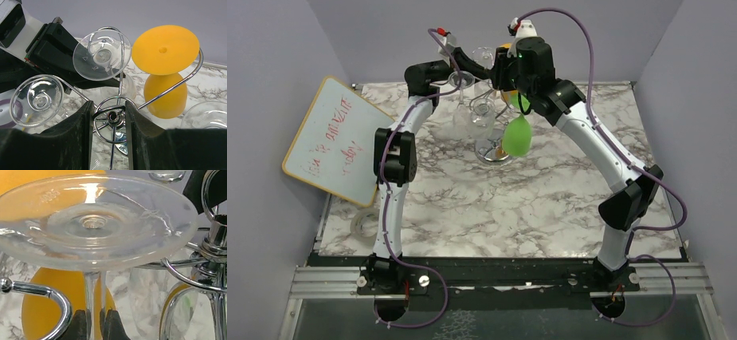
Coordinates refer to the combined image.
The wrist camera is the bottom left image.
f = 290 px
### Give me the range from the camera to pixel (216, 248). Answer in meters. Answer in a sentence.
The z-distance from the camera to pixel (216, 248) is 0.139 meters.

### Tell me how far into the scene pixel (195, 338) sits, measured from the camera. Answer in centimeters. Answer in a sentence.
In camera coordinates, pixel (195, 338) has a depth of 51.0 centimeters.

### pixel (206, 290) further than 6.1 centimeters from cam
Yep.

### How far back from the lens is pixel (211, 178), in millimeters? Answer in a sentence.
Pixel (211, 178) is at a depth of 135 millimeters.

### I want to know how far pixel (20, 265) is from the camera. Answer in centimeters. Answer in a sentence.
The camera is separated from pixel (20, 265) by 69.4 centimeters.

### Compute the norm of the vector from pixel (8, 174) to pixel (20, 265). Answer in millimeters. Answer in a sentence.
The straight-line distance between pixel (8, 174) and pixel (20, 265) is 564 millimeters.

